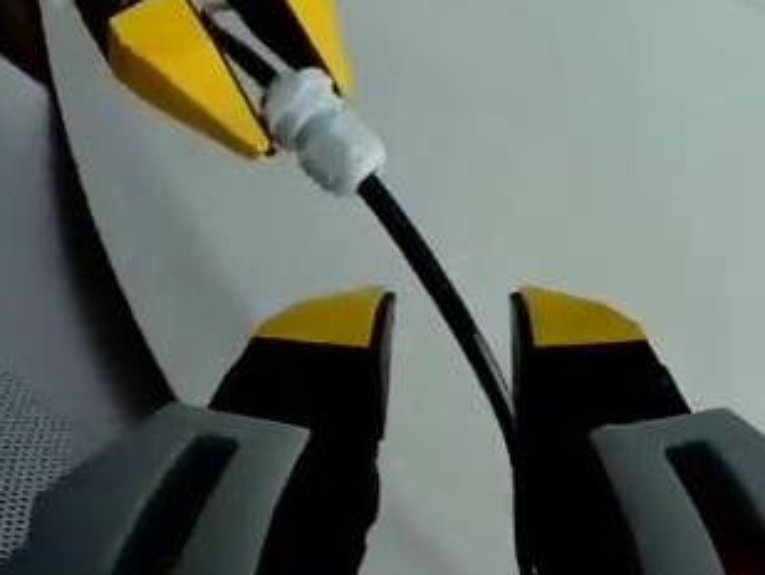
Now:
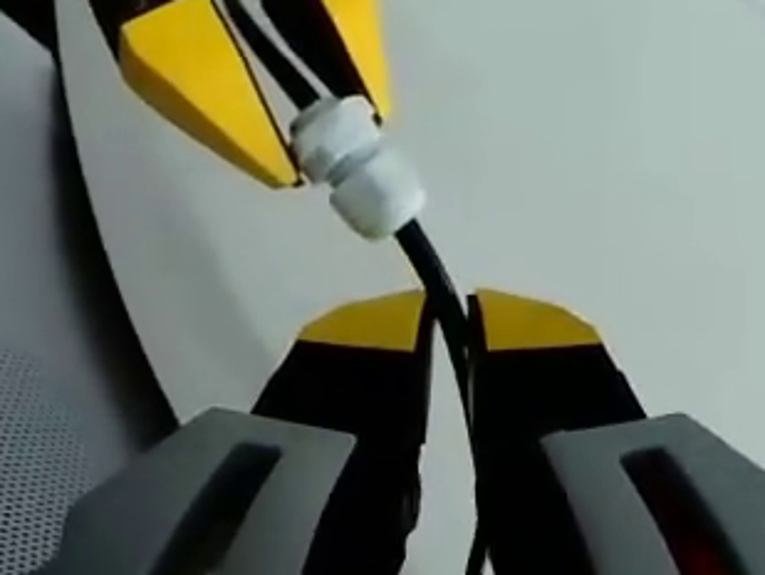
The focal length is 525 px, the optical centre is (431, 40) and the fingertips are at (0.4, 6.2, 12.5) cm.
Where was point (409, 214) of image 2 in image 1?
[369, 168]
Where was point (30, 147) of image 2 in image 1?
[30, 174]
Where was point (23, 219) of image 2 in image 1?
[29, 240]
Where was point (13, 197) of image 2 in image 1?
[18, 220]
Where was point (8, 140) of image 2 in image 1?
[8, 168]
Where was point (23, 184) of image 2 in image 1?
[24, 206]
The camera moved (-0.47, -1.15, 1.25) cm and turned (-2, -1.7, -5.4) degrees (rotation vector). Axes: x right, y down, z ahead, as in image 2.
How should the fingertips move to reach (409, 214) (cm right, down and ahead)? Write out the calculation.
Same point in image 1: (369, 168)
Lens distortion: small
Without the rotation = (369, 168) rotated by (2, 1.7, 5.4) degrees = (374, 143)
Parallax in y = 143 - 214 = -71 px
Pixels from centre = 143 - 40 = 103 px
Depth = (focal length × move down - pixels from centre × move ahead) / parallax = (525 × (-1.15) - 103 × 1.25) / (-71) = (-603.75 - 128.75) / (-71) = -732.5 / (-71) = 10.3 cm
Right of the camera ≈ -0.4 cm
Down from the camera ≈ 3.6 cm
Offset = (right, down, depth) - fingertips = (-0.4, 3.6, 10.3) - (0.4, 6.2, 12.5) = (-0.8, -2.6, -2.2) cm
Between the fingers? no
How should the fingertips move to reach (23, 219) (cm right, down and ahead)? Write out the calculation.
Same point in image 1: (29, 240)
Lens distortion: significant, but it mostly cancels in the depth
Without the rotation = (29, 240) rotated by (2, 1.7, 5.4) degrees = (42, 179)
Parallax in y = 179 - 219 = -40 px
Pixels from centre = 179 - 40 = 139 px
Depth = (focal length × move down - pixels from centre × move ahead) / parallax = (525 × (-1.15) - 139 × 1.25) / (-40) = (-603.75 - 173.75) / (-40) = -777.5 / (-40) = 19.4 cm
Right of the camera ≈ -20.6 cm
Down from the camera ≈ 9.0 cm
Offset = (right, down, depth) - fingertips = (-20.6, 9.0, 19.4) - (0.4, 6.2, 12.5) = (-21.0, 2.8, 6.9) cm
Between the fingers? no
